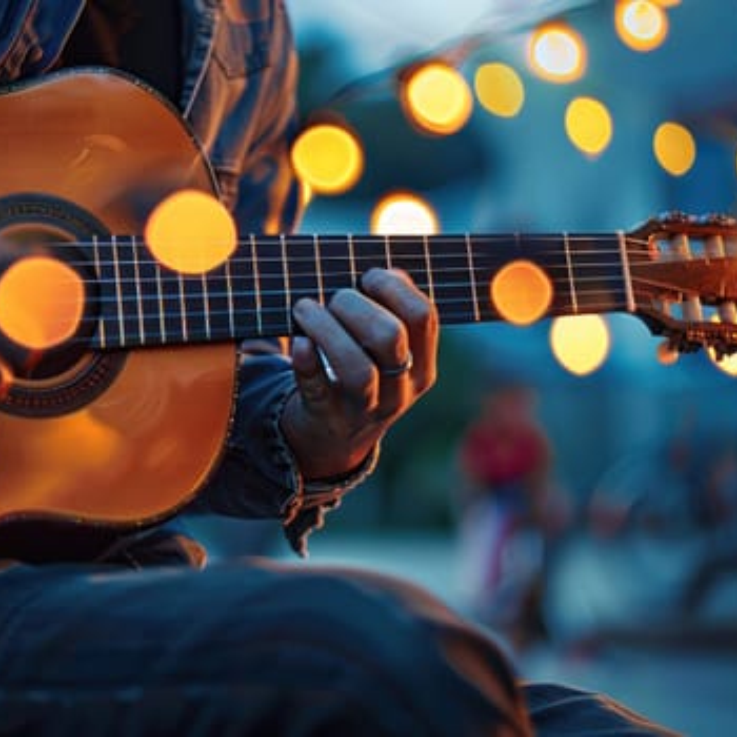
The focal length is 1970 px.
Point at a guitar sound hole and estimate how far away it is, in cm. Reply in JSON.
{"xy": [66, 359], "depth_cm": 148.9}
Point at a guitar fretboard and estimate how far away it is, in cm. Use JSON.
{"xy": [335, 268], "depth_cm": 161.6}
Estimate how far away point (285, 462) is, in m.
1.633
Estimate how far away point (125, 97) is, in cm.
155.7
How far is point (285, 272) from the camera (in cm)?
160.4
